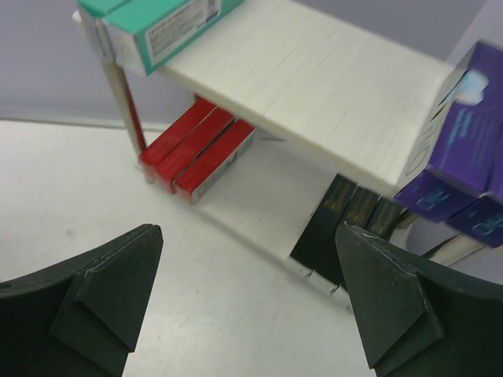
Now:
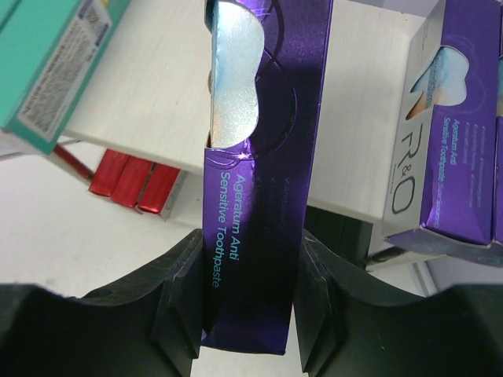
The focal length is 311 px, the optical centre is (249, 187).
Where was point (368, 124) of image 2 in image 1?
[398, 121]
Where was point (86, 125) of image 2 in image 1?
[181, 66]
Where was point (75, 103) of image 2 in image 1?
[178, 50]
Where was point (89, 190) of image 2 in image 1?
[139, 157]
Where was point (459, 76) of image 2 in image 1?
[478, 88]
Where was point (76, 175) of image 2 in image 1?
[134, 141]
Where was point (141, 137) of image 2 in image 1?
[219, 83]
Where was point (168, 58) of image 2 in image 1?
[254, 44]
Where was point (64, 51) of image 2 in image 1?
[187, 10]
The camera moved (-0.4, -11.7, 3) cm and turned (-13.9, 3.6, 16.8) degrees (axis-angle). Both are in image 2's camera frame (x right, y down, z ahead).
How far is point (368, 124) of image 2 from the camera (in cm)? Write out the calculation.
Same point in image 1: (398, 121)
Lens distortion: small
Without the rotation = (398, 121) rotated by (13.9, -3.6, -16.8) degrees = (350, -2)
Parallax in y = -2 - 124 = -126 px
Pixels from centre = -2 - 187 = -189 px
Depth = (focal length × move down - pixels from centre × move ahead) / parallax = (311 × (-11.7) - (-189) × 3) / (-126) = (-3638.7 - (-567)) / (-126) = -3071.7 / (-126) = 24.4 cm
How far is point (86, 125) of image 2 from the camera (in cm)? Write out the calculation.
Same point in image 1: (181, 66)
Lens distortion: small
Without the rotation = (181, 66) rotated by (13.9, -3.6, -16.8) degrees = (101, -1)
Parallax in y = -1 - 125 = -126 px
Pixels from centre = -1 - 187 = -188 px
Depth = (focal length × move down - pixels from centre × move ahead) / parallax = (311 × (-11.7) - (-188) × 3) / (-126) = (-3638.7 - (-564)) / (-126) = -3074.7 / (-126) = 24.4 cm
